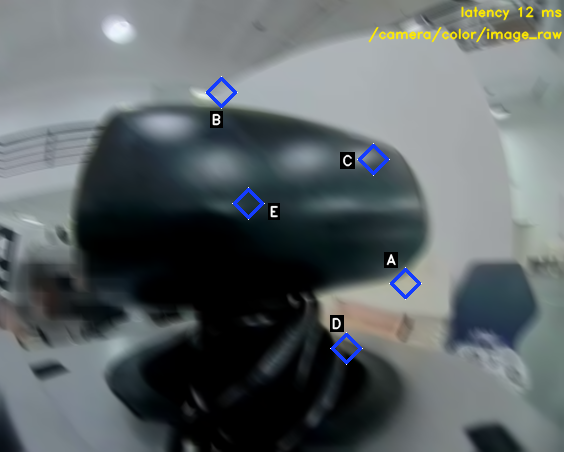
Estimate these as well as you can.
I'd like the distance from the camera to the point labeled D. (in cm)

5.7 centimeters

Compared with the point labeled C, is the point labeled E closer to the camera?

yes

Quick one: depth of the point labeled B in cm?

202.7 centimeters

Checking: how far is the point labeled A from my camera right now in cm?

75.9 centimeters

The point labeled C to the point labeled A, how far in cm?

92.5 centimeters

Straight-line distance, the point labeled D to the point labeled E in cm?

6.2 centimeters

